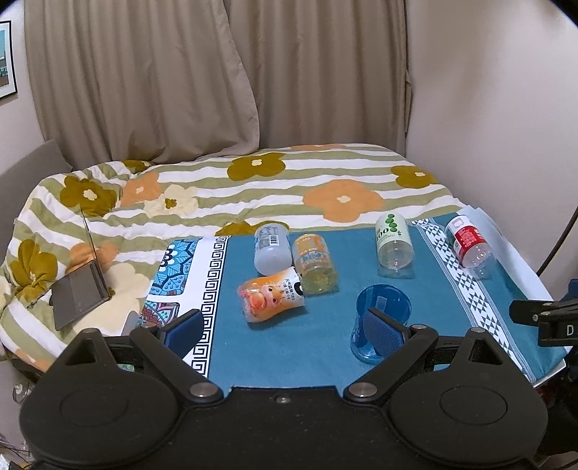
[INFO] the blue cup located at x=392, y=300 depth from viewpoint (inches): 12
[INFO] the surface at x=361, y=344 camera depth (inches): 12
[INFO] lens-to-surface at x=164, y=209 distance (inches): 40
